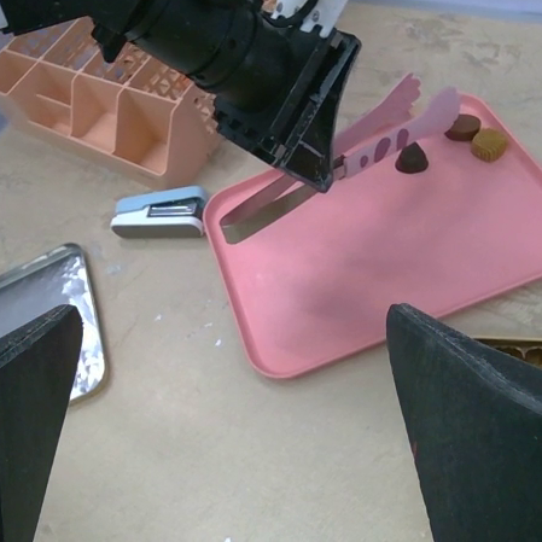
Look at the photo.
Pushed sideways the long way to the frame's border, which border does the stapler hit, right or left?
right
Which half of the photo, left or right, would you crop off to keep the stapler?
right
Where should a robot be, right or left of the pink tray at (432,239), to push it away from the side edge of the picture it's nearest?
right
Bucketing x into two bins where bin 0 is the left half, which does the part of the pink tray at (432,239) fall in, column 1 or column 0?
column 1
